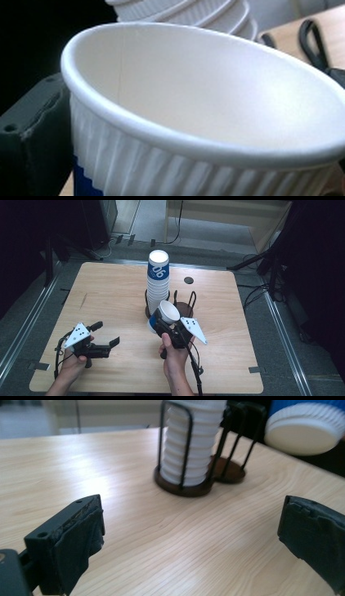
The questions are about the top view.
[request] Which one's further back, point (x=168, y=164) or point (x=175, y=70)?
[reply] point (x=175, y=70)
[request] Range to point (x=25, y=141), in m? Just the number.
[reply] 0.065
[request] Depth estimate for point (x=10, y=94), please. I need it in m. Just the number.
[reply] 1.203
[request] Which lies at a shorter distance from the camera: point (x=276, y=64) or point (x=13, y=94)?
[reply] point (x=276, y=64)
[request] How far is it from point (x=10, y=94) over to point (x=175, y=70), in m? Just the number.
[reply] 1.252
